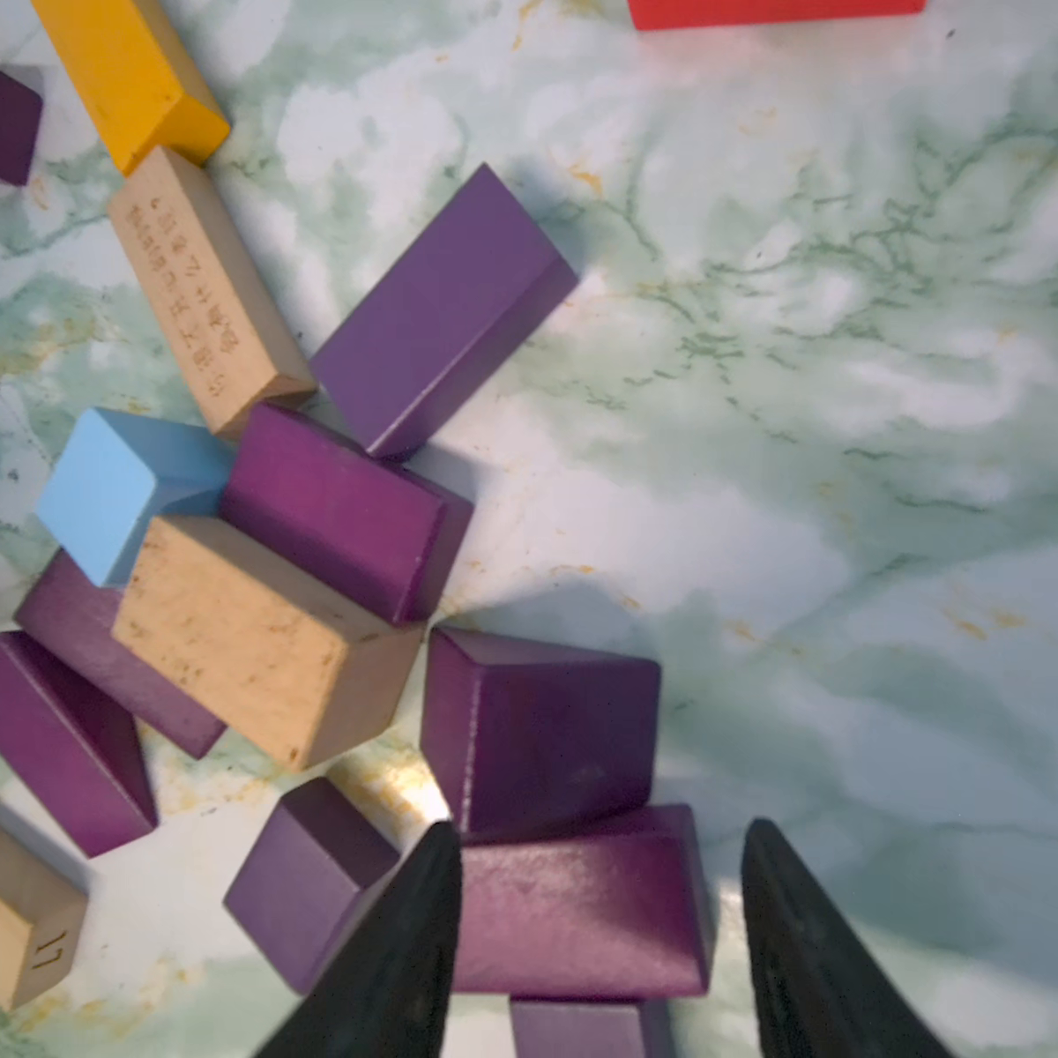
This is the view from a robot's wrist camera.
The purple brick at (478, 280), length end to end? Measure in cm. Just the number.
5.9

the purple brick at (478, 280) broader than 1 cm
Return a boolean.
True

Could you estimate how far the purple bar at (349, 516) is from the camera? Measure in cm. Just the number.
13.5

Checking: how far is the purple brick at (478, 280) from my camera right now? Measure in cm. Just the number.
13.0

